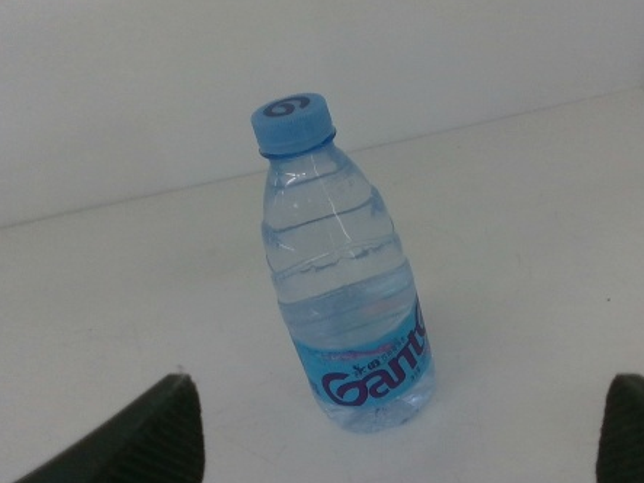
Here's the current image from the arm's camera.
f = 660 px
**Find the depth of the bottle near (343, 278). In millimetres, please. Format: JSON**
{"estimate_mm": 282}

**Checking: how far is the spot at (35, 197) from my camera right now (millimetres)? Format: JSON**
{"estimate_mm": 685}

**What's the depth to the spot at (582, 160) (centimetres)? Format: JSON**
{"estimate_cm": 51.3}

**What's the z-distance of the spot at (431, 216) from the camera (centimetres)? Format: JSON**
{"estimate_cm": 49.8}

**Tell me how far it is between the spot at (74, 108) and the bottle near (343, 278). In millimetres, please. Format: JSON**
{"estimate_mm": 447}

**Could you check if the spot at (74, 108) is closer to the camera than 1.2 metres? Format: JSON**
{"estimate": true}

